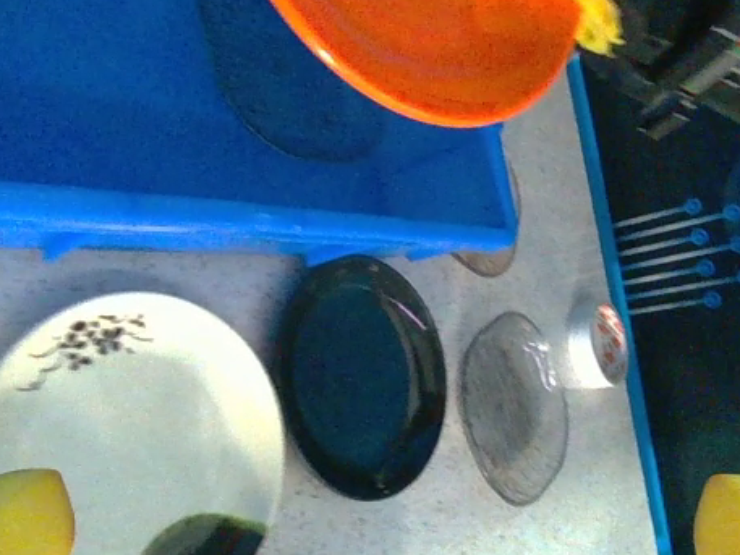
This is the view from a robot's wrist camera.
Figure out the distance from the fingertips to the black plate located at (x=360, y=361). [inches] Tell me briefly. Looks like 12.2 in.
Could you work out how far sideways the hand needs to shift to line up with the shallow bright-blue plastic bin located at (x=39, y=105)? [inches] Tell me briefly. Roughly 6.2 in to the left.
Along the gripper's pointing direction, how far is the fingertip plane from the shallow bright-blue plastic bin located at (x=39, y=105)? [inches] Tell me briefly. Close to 8.7 in.
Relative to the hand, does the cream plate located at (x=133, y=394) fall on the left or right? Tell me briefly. That's left.
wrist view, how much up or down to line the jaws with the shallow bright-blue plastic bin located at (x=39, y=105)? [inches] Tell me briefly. Roughly 0.5 in up.
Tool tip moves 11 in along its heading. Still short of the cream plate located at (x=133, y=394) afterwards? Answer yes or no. No
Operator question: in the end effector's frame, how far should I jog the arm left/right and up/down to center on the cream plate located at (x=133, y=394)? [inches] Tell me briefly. Shift 4.6 in to the left and 4.4 in down.
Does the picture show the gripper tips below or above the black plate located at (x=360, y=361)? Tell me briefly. In the picture, the gripper tips are below the black plate located at (x=360, y=361).
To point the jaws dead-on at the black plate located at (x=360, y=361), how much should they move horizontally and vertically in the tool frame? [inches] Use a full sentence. Move the gripper 0.5 in to the left and 6.2 in down.
